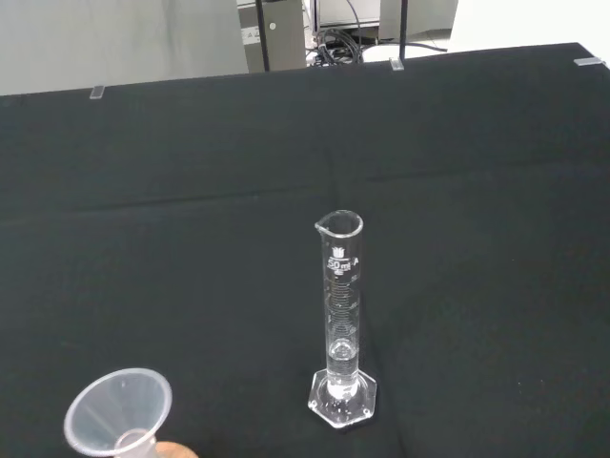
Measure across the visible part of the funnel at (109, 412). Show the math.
True span ≈ 6.2 cm
Opposite edges: (67, 412), (168, 412)
Apparent span = 168 - 67 = 101 px
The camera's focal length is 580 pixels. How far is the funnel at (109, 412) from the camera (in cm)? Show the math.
Depth = focal length × true span / apparent span = 580 × 6.2 / 101 = 35.6 cm
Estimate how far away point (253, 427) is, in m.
0.489
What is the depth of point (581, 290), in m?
0.590
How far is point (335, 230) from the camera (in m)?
0.392
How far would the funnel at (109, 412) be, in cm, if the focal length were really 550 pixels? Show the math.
Depth = focal length × true span / apparent span = 550 × 6.2 / 101 = 33.8 cm
